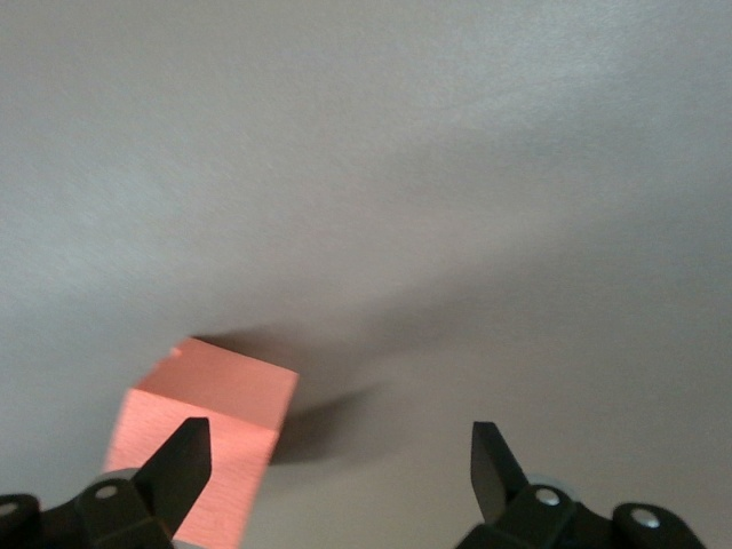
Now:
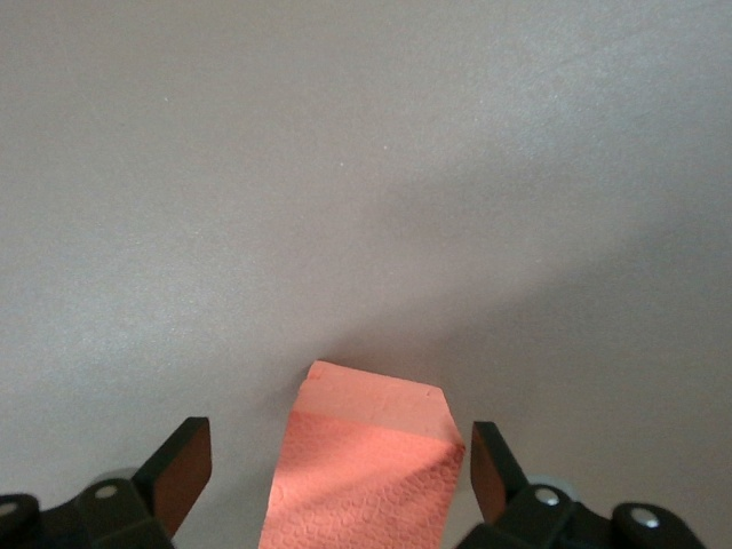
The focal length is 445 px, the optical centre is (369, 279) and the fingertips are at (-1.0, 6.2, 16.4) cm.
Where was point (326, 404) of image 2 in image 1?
[173, 381]
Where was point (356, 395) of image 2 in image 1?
[208, 374]
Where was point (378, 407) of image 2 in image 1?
[222, 388]
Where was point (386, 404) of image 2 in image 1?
[232, 385]
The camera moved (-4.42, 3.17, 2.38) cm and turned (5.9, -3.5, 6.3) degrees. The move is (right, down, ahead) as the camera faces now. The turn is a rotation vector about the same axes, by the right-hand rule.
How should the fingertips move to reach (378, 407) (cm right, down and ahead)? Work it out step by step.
In image 1: (222, 388)
Lens distortion: small
Corrected for the turn = (222, 388) rotated by (-5.9, 3.5, -6.3) degrees = (263, 450)
Parallax in x = 263 - 378 = -115 px
Pixels from centre = 263 - 369 = -106 px
Depth = (focal length * move right - pixels from centre * move ahead) / parallax = (445 * (-4.42) - (-106) * 2.38) / (-115) = (-1966.9 - (-252.28)) / (-115) = -1714.62 / (-115) = 14.9 cm
Right of the camera = (x - centre x) * depth / focal length = (378 - 369) * 14.9 / 445 = 0.3 cm
Down from the camera = (y - centre y) * depth / focal length = (407 - 279) * 14.9 / 445 = 4.3 cm
From the fingertips = (right, down, depth) - fingertips = (0.3, 4.3, 14.9) - (-1.0, 6.2, 16.4) = (1.3, -1.9, -1.5) cm
If I closed now, would that point be between the fingertips? no
